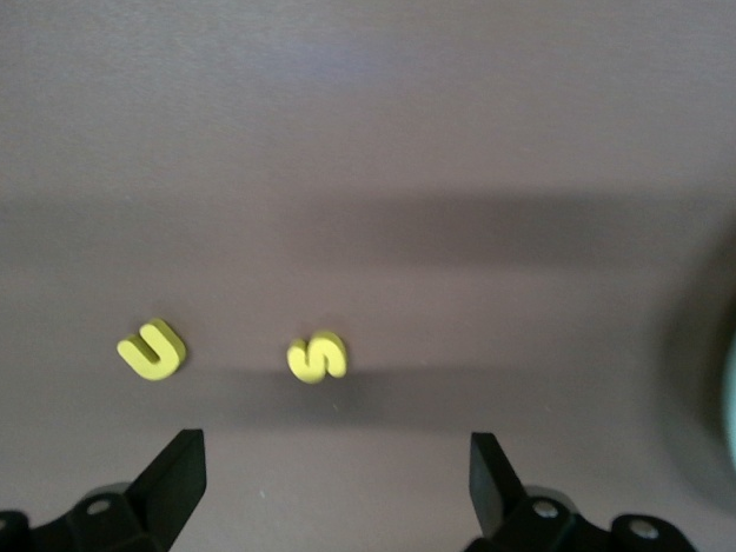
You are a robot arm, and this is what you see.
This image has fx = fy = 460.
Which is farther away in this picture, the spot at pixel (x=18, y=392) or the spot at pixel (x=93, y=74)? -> spot at pixel (x=18, y=392)
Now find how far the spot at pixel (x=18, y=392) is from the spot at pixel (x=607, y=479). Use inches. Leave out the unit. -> 11.4
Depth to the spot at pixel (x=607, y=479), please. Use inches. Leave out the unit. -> 8.6
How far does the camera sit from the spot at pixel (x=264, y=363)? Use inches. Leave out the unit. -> 8.3
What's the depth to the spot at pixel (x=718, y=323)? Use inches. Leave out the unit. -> 7.5
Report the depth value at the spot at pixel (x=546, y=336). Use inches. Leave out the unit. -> 7.8
